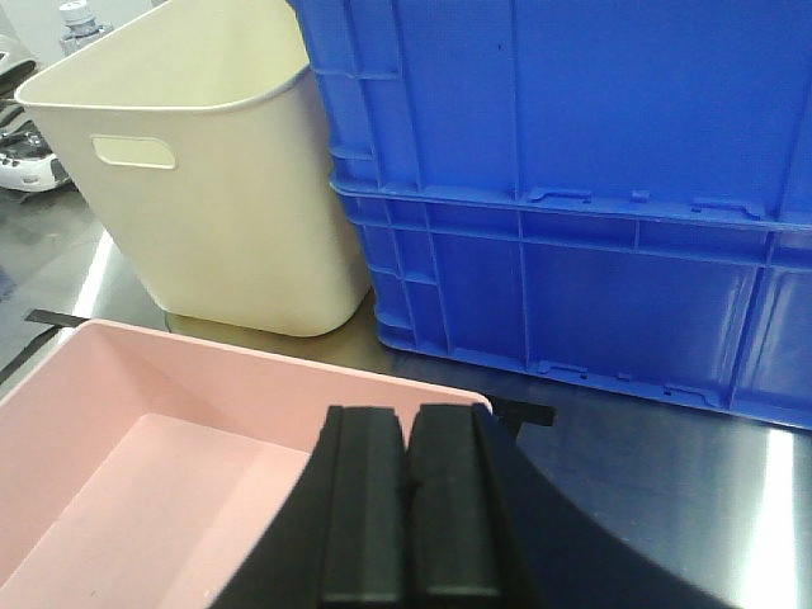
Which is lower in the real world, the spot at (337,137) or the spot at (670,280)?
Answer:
spot at (670,280)
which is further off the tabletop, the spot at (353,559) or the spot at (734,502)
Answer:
spot at (353,559)
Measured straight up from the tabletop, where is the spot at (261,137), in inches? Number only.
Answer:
8.1
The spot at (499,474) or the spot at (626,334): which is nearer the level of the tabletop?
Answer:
spot at (626,334)
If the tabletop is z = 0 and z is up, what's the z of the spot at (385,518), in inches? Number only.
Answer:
12.2
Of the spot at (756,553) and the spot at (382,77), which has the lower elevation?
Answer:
spot at (756,553)
